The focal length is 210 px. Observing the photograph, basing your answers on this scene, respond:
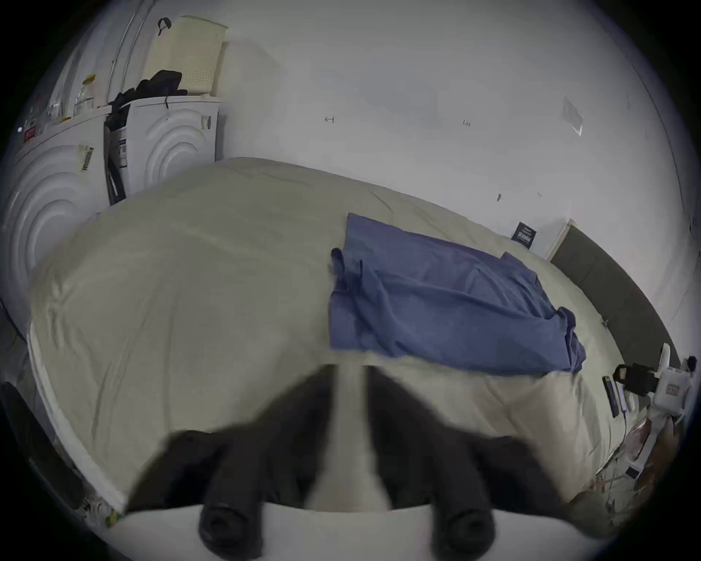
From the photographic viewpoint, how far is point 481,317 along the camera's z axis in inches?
11.06

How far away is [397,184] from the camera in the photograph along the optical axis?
3.167ft

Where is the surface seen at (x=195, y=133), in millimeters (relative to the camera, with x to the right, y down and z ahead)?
(-720, -687, 611)

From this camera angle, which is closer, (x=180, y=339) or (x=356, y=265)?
(x=180, y=339)

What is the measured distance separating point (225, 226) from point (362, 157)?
32.49 inches

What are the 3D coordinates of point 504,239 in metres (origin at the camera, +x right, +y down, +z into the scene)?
(0.796, -0.219, 0.867)

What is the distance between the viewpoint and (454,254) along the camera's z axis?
1.386 ft

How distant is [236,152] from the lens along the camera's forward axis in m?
0.93

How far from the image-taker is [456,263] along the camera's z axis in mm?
391

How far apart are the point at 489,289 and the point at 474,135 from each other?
2.965 feet

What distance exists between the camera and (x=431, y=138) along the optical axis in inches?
31.36

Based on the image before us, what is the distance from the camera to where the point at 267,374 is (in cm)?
16.7

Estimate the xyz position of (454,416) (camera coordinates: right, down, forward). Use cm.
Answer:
(10.9, 14.3, 17.0)

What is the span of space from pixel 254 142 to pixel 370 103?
0.65m

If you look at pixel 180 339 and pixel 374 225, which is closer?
pixel 180 339

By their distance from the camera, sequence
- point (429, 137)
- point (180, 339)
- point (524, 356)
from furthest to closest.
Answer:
point (429, 137) → point (524, 356) → point (180, 339)

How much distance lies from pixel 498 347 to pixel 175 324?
418mm

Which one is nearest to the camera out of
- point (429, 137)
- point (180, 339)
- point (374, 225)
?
point (180, 339)

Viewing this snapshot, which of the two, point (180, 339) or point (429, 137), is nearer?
point (180, 339)

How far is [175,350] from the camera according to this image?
0.15m

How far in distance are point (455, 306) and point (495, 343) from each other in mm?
87

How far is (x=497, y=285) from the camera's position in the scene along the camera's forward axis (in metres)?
0.35

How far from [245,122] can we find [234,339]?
1.22 m
